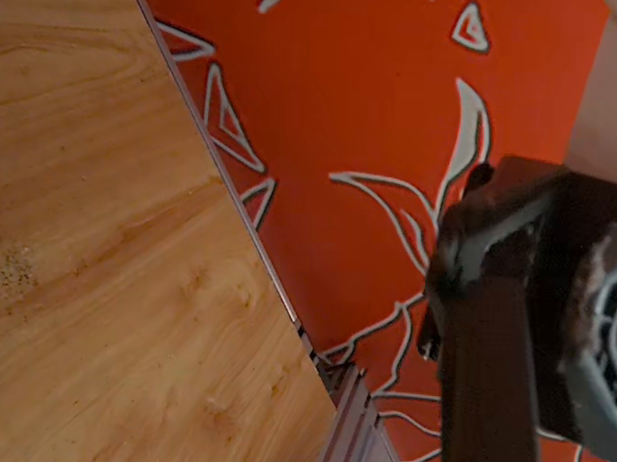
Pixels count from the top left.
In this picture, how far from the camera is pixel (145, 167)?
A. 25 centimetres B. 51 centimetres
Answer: B
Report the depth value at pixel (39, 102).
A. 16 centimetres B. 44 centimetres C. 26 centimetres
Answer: B
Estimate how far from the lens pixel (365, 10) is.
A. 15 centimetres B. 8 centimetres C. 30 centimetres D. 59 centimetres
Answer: D
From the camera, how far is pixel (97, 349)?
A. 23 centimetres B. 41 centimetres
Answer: B
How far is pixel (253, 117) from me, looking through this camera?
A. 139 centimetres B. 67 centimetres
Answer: B
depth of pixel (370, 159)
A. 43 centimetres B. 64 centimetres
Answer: B
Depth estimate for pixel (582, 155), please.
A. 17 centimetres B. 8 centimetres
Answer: A
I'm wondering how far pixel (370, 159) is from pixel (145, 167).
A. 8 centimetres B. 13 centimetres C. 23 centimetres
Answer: C
